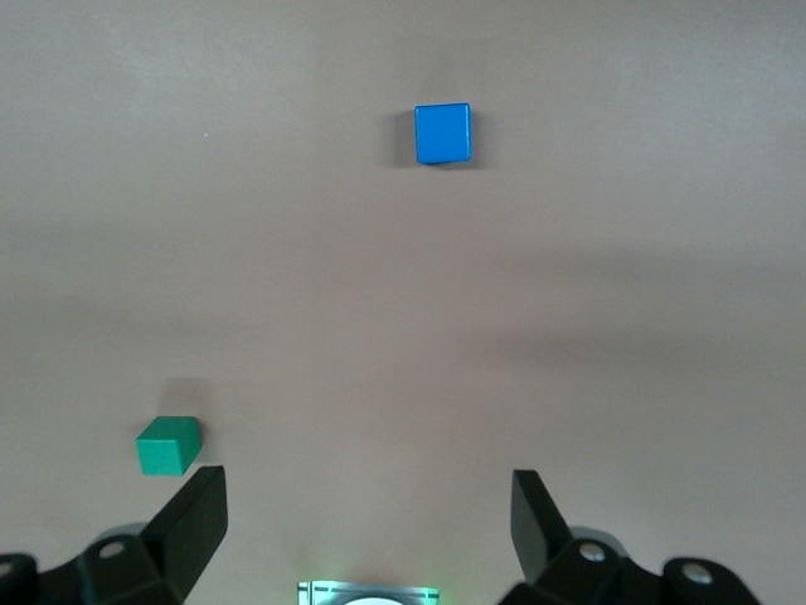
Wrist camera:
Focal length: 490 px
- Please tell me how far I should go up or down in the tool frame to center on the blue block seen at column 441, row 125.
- Up 18.7 cm
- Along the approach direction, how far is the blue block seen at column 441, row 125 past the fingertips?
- 29.5 cm
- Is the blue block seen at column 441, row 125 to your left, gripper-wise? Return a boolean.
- False
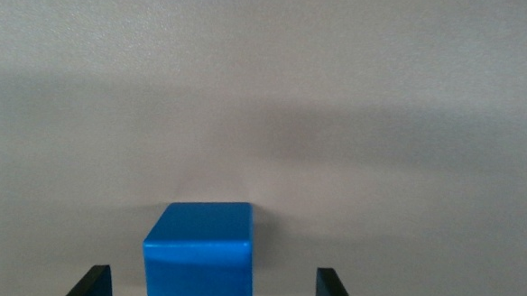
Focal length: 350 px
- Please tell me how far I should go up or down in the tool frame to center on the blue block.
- Up 1.8 cm
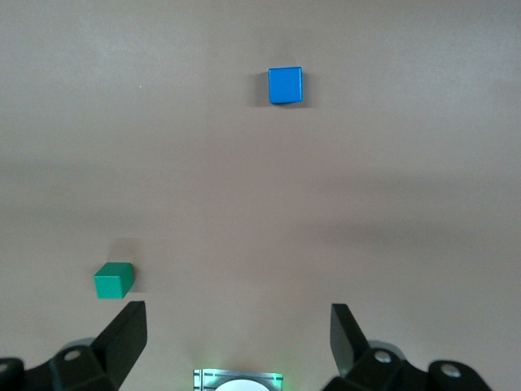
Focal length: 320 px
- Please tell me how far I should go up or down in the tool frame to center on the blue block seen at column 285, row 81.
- Up 19.5 cm
